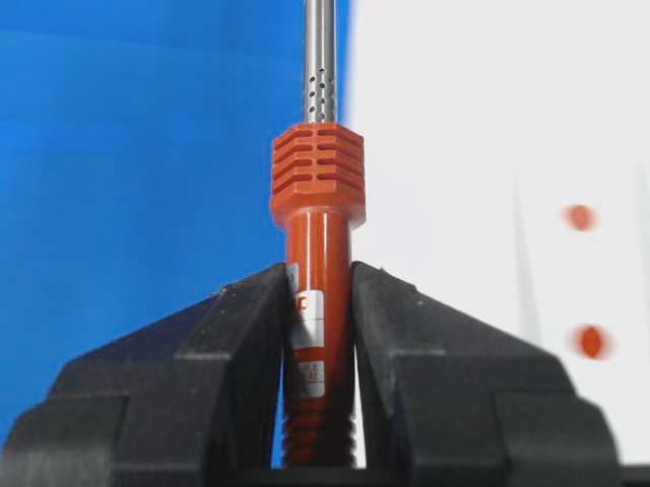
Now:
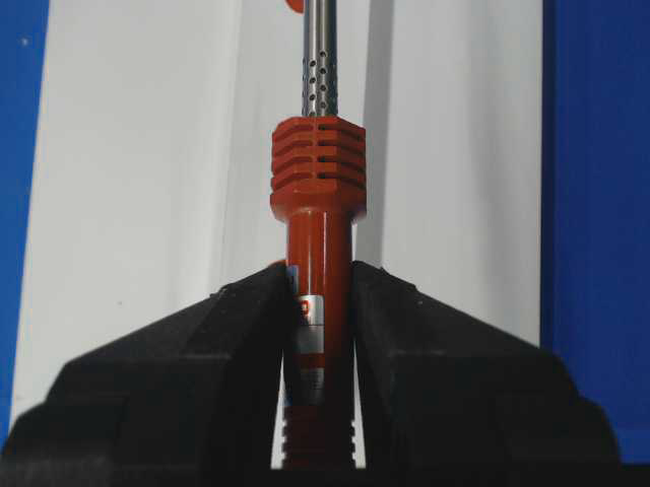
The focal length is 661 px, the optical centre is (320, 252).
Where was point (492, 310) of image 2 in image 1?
out of view
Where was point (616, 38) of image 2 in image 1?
out of view
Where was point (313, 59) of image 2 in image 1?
moved
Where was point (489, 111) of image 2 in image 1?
out of view
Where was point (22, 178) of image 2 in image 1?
hidden
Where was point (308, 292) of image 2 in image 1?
moved
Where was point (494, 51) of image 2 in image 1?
out of view
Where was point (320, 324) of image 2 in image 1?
moved
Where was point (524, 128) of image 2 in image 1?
out of view
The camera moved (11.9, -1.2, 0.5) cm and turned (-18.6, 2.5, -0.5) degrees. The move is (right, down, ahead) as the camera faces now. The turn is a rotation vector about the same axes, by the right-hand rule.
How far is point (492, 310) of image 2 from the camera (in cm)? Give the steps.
Same point in image 1: out of view, so can't triangulate
Depth by eye ≈ 29.6 cm
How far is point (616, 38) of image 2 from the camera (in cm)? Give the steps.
Same point in image 1: out of view, so can't triangulate
Depth by eye ≈ 32.8 cm
